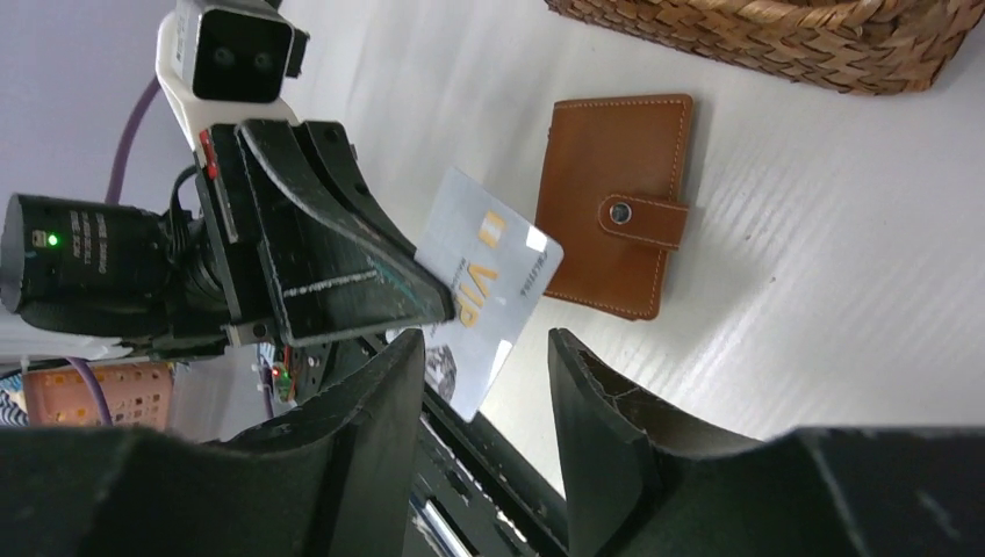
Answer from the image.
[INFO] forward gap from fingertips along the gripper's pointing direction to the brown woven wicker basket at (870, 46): 5.9 cm
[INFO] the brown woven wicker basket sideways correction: 10.9 cm to the right
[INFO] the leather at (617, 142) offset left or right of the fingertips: 6.3 cm to the right
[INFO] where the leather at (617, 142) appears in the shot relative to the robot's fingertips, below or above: above
